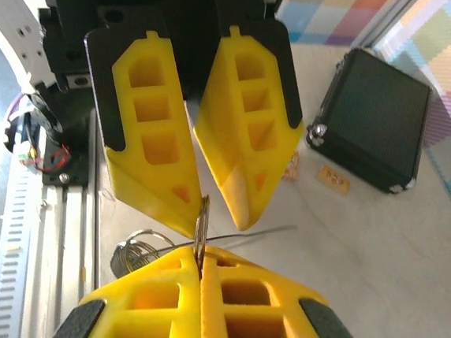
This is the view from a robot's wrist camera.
(1) narrower than 40 cm, the black case near (367, 127)?
Solution: yep
